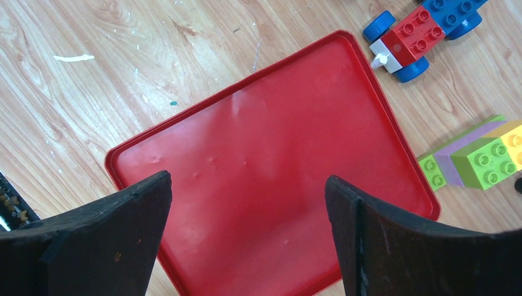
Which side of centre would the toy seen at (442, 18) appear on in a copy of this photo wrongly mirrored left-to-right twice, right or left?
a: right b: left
a
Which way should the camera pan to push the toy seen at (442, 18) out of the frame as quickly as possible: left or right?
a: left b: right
a
